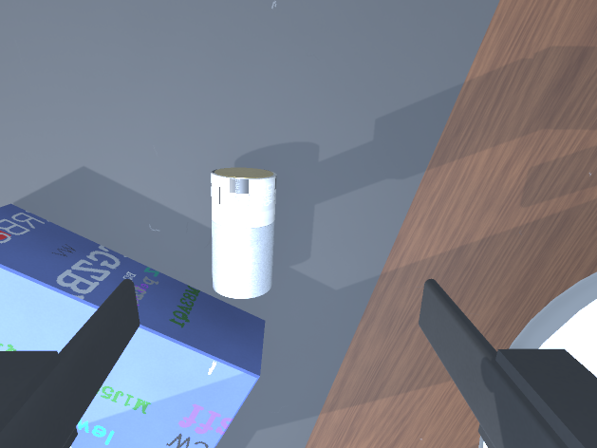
From the viewpoint of this photo, the box at pixel (x=157, y=377) is 138 millimeters away.
From the viewpoint of this photo, the battery at pixel (x=242, y=231) is 136 millimeters away.
From the viewpoint of this photo, point (x=423, y=76) is 147 millimeters away.
From the viewpoint of this photo, point (x=278, y=345) is 183 millimeters away.
